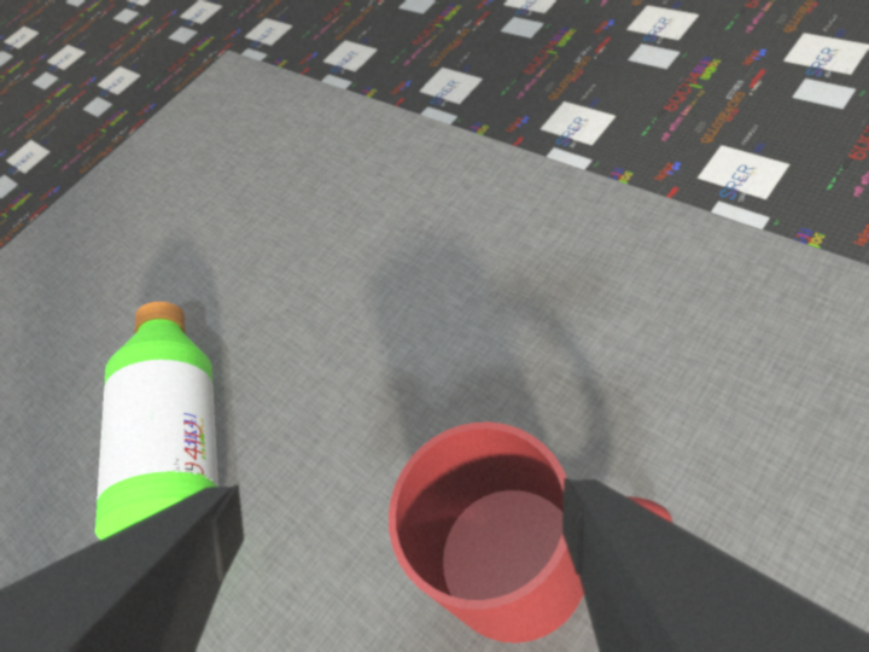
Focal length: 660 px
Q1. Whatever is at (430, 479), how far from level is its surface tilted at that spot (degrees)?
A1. 90

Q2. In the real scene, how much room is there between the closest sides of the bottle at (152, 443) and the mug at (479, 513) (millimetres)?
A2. 118

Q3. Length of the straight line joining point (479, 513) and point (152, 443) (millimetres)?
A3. 172

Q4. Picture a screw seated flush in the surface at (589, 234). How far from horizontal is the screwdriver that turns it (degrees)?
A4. 90

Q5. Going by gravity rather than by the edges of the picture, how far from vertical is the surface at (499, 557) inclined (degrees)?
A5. 90

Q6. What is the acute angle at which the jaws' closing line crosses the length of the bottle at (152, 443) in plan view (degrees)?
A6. 76

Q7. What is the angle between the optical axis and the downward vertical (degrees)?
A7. 37

